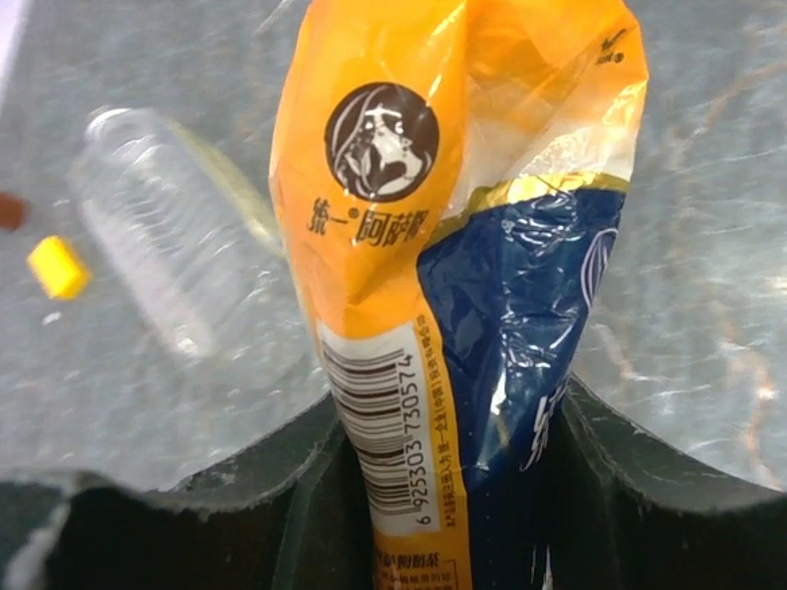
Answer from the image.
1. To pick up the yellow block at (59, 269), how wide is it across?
It measures about 3.2 cm.
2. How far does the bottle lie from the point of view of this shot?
Depth: 33.5 cm.
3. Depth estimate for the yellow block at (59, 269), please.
Somewhere near 44.2 cm.
